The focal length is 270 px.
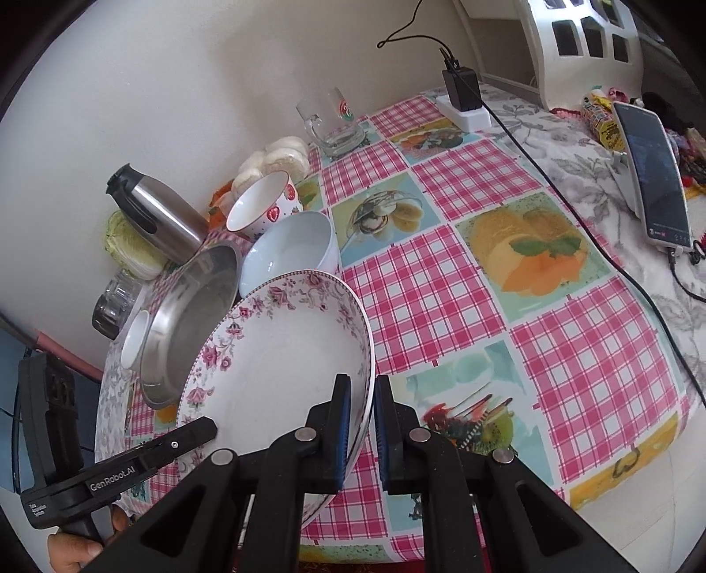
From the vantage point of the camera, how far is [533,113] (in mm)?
282

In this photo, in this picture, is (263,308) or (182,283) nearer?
(263,308)

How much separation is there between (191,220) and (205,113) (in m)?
0.266

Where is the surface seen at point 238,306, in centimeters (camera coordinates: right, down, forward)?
(-9.8, -0.3, 20.8)

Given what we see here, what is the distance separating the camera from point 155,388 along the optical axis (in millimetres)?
269

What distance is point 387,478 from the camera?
0.066 metres

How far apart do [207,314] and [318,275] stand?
23.0cm

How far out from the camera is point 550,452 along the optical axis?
128 millimetres

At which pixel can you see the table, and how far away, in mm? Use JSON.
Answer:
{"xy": [441, 291], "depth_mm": 223}

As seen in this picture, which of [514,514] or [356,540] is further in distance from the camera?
[356,540]

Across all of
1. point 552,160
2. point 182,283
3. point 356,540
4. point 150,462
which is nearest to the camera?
point 150,462

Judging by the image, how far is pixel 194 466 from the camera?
14.7 cm

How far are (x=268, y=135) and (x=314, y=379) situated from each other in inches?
24.45

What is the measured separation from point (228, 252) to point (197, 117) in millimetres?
448

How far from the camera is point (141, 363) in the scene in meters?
0.296

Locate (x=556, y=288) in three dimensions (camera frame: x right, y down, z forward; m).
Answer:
(0.161, -0.019, 0.177)

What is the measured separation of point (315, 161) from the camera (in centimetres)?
46.1

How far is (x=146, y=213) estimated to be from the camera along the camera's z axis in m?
0.404
